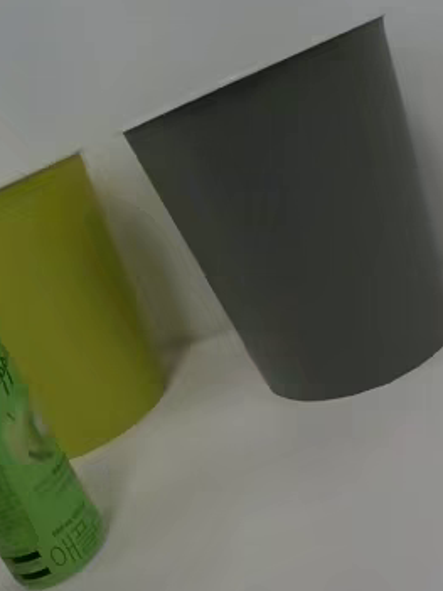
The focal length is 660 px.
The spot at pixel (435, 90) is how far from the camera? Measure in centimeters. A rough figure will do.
54
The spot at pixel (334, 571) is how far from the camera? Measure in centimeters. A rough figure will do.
32
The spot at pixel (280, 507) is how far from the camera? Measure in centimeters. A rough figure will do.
38
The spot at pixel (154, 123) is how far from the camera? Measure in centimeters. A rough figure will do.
41
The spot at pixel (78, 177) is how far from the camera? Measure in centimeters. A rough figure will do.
55
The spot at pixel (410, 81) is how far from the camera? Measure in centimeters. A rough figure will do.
54
